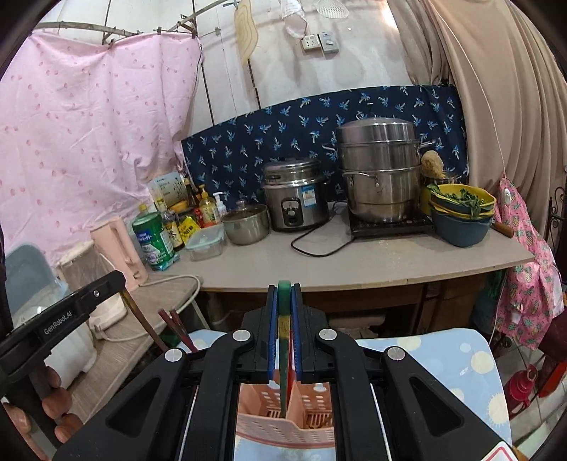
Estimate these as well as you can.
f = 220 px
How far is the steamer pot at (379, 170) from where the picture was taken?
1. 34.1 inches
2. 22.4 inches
2
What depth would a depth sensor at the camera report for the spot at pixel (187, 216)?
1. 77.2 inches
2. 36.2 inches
2
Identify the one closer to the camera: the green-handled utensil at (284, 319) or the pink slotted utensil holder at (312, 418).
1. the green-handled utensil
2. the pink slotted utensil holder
1
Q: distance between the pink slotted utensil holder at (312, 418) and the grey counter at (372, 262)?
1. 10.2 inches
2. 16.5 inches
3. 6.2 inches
2
